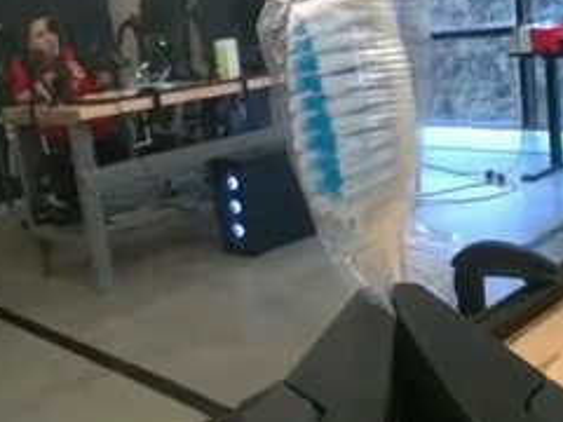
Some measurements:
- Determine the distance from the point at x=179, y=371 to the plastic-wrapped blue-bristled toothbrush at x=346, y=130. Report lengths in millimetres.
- 2702 mm.
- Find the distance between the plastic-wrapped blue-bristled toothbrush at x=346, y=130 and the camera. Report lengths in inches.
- 3.9 in.
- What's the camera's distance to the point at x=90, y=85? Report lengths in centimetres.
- 378.7 cm.
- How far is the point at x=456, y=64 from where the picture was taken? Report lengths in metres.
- 5.326 m.
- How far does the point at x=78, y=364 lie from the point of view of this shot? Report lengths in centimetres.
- 287.8 cm.
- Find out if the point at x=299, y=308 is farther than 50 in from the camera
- Yes.
